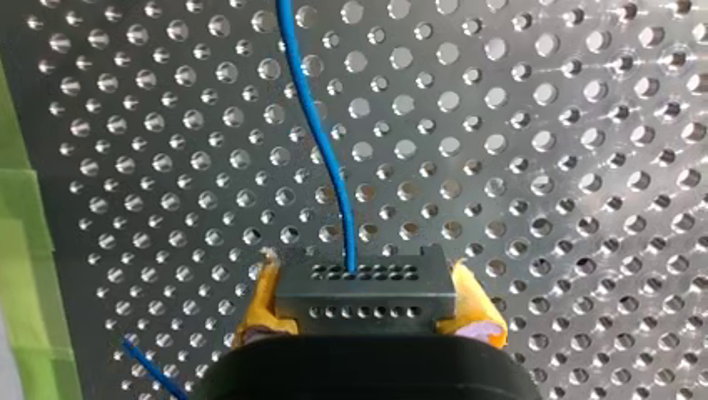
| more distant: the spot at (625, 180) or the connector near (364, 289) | spot at (625, 180) |
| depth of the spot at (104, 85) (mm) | 243 |
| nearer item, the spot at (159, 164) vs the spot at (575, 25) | spot at (575, 25) |
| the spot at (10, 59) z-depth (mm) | 244 |
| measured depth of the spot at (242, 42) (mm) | 226 |
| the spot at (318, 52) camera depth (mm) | 223 |
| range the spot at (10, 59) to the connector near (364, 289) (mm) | 232 |
